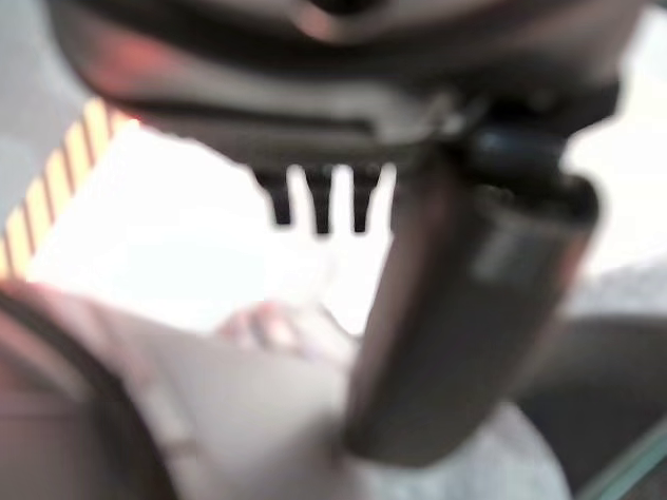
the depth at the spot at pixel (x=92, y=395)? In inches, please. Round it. Roughly 4 in.
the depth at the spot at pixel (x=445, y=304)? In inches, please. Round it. Roughly 2 in.
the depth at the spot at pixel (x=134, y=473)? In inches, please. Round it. Roughly 3 in.
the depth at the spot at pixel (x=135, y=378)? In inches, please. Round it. Roughly 4 in.
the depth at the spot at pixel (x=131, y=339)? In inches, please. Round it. Roughly 4 in.
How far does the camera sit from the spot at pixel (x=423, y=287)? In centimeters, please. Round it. It's about 6 cm away.
